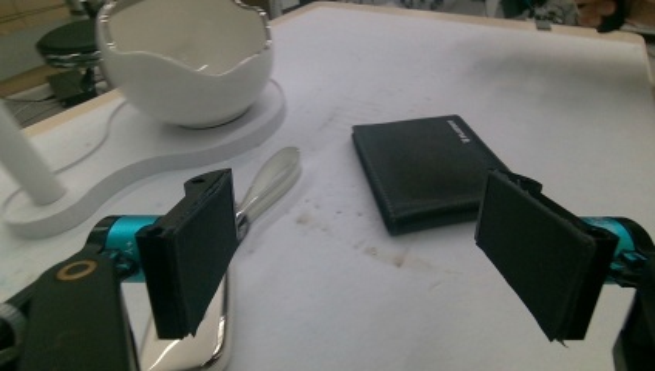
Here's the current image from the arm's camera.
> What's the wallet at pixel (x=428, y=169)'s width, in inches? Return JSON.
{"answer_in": 3.8}
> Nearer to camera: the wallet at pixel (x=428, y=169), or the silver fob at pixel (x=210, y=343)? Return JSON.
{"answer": "silver fob"}
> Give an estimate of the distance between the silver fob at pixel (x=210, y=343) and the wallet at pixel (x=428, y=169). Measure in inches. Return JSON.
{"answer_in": 6.8}
